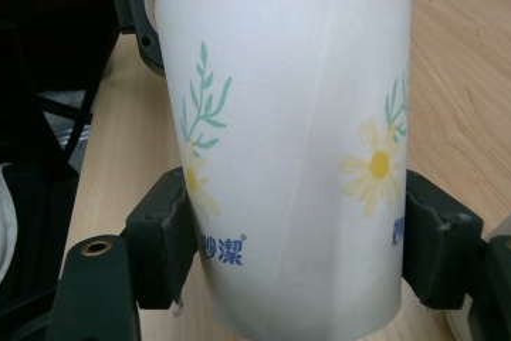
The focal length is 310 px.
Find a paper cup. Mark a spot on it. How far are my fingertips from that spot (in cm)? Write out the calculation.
Where the fingertips would meet: at (287, 188), depth ≈ 11.2 cm
Paper cup: at (287, 68), depth ≈ 5.4 cm
Ahead = object depth - fingertip depth = 5.4 - 11.2 = -5.8 cm
Right of the fingertips ≈ -0.5 cm
Down from the fingertips ≈ -2.4 cm
Distance = sqrt(ahead^2 + right^2 + down^2) = sqrt((-5.8)^2 + (-0.5)^2 + (-2.4)^2) = 6.3 cm
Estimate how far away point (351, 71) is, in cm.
5.5
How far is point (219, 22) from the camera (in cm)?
5.4
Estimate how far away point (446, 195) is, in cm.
7.4
